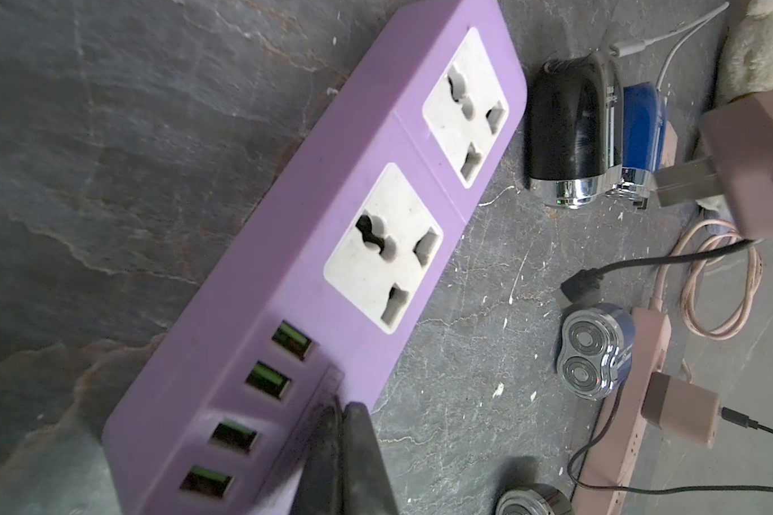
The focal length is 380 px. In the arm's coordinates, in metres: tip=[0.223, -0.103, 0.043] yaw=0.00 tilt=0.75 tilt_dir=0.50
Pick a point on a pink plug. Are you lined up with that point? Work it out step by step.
Pink plug: at (763, 168)
Going straight down, the gripper lands at: (276, 374)
Error right in the picture ≈ 0.096 m
Error up in the picture ≈ 0.061 m
Picture right, in the arm's axes = (cos(yaw), sin(yaw)) = (cos(0.00), sin(0.00)) = (1.000, 0.000)
Picture up, in the arm's axes = (-sin(yaw), cos(yaw)) = (0.000, 1.000)
Move = error right × picture right + error up × picture up = 0.096 × (1.000, 0.000) + 0.061 × (0.000, 1.000) = (0.096, 0.061) m
New position = tip + move = (0.223, -0.103) + (0.096, 0.061) = (0.319, -0.042) m
Distance to move = √(0.096² + 0.061²) = 0.114 m
Lined up (within 0.02 m)? 0.114 ≥ 0.02, so no
